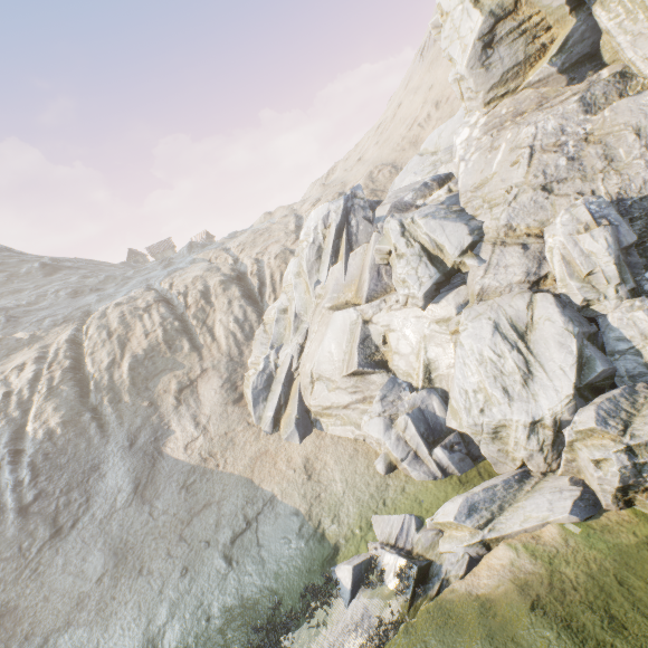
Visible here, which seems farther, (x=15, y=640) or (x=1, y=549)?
(x=1, y=549)

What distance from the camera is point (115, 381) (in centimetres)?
2862

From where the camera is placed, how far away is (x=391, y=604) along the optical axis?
428 inches

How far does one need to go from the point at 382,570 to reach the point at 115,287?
56111mm

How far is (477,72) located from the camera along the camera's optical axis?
62.5ft

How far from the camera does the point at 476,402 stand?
13399mm

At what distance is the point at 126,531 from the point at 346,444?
40.0ft

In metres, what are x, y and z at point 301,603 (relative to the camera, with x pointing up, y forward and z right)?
(-9.73, 12.17, -0.79)

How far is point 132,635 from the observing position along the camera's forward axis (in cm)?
1374

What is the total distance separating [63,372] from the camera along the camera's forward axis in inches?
1199

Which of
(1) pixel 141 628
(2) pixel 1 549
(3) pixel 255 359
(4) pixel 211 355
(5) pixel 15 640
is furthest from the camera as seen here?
(4) pixel 211 355

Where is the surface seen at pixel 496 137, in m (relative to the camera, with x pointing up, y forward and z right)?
(9.61, 18.66, 8.95)

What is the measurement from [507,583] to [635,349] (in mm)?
8421

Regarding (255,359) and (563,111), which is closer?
(563,111)

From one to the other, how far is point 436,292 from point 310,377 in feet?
28.8

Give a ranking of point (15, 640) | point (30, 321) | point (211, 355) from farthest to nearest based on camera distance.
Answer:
point (30, 321), point (211, 355), point (15, 640)

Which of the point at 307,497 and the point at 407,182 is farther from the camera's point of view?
the point at 407,182

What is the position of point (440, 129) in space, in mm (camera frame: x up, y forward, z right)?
(15809, 29365, 9508)

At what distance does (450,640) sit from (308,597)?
18.2 feet

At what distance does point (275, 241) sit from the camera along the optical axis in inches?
1646

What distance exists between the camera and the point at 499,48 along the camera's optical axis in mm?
18207

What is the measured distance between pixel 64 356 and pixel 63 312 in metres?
16.8

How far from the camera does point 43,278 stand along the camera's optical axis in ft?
227
